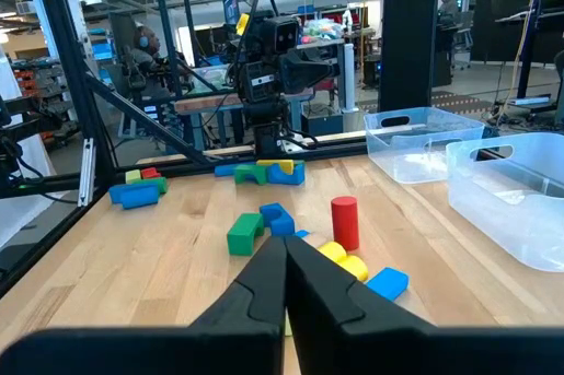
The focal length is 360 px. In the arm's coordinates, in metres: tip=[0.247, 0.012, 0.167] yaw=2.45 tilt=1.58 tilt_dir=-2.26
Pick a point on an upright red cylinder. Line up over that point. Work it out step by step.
Upright red cylinder: pixel (344, 222)
Going straight down, the gripper lands: below the image
Offset right in the image ≈ 0.088 m
Offset up in the image ≈ 0.274 m
Image right, in the arm's axes = (cos(yaw), sin(yaw)) = (cos(2.45), sin(2.45)) = (-0.770, 0.638)
Image up, in the arm's axes = (-sin(yaw), cos(yaw)) = (-0.638, -0.770)
Move = offset right * image right + offset up * image up = 0.088 * (-0.770, 0.638) + 0.274 * (-0.638, -0.770) = (-0.243, -0.155) m
Goal = tip + move = (0.247, 0.012) + (-0.243, -0.155) = (0.004, -0.143) m
Length of the move = sqrt((-0.243)^2 + (-0.155)^2) = 0.288 m
Lined up to begin with (within 0.02 m)? 0.288 >= 0.02, so no
